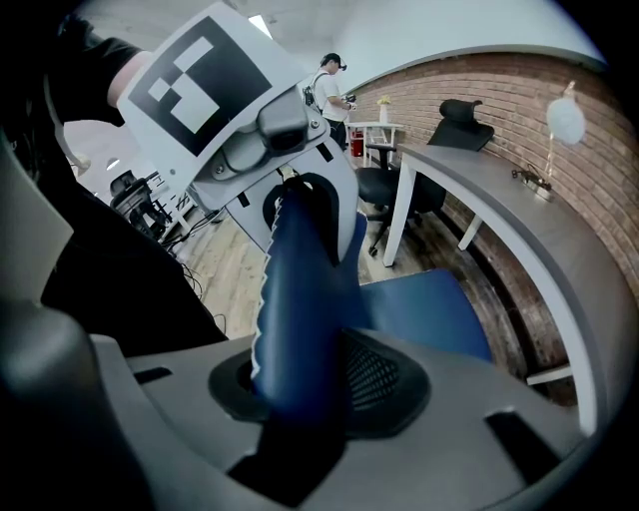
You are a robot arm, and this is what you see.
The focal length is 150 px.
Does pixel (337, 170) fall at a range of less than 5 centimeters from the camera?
no
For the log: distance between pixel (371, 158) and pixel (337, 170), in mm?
~3005 millimeters
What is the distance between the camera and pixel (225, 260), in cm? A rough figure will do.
~122 centimeters
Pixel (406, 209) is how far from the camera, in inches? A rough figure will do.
~25 inches
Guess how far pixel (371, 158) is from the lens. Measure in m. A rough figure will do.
~2.41 meters
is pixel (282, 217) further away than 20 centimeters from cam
no
